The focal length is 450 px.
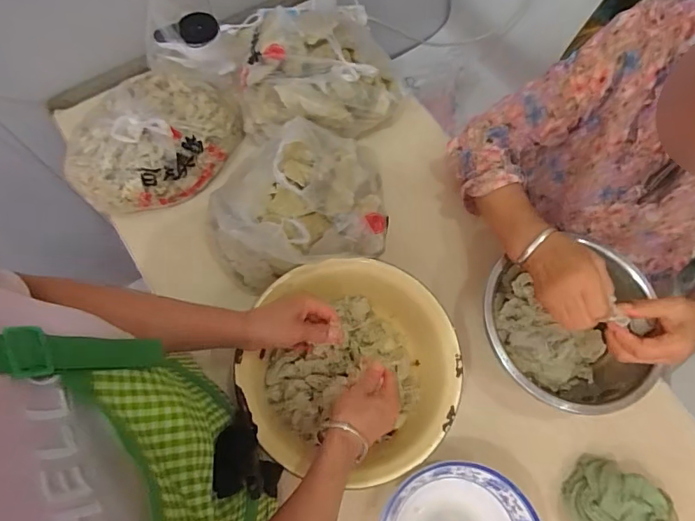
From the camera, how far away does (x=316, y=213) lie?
0.665 metres

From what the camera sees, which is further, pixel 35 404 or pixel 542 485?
pixel 542 485

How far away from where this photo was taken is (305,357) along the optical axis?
1.995 ft

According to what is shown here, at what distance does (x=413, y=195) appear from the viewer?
2.531 feet

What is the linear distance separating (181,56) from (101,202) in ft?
0.843

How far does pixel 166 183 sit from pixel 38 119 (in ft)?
1.150

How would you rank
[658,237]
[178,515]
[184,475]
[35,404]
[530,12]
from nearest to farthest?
[35,404], [178,515], [184,475], [658,237], [530,12]

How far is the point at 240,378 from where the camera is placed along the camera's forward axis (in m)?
0.559

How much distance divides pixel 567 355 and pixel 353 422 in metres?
0.357

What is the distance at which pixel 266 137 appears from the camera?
71.2 centimetres

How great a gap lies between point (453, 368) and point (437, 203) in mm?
301

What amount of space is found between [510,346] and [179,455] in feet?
1.573

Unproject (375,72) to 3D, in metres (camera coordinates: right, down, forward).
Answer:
(0.042, -0.289, 0.699)

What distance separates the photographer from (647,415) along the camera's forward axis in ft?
2.124

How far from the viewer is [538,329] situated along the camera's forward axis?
0.658m

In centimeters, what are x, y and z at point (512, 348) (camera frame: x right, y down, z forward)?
(23.6, 12.7, 65.3)

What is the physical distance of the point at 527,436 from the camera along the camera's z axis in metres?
0.638

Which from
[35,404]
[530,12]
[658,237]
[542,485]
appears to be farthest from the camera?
[530,12]

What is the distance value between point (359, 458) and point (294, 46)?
1.910 ft

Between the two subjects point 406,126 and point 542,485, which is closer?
point 542,485

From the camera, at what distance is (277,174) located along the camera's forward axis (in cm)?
64.9

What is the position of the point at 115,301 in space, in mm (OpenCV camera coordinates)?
(-226, 40, 443)

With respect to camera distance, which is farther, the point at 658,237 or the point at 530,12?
the point at 530,12
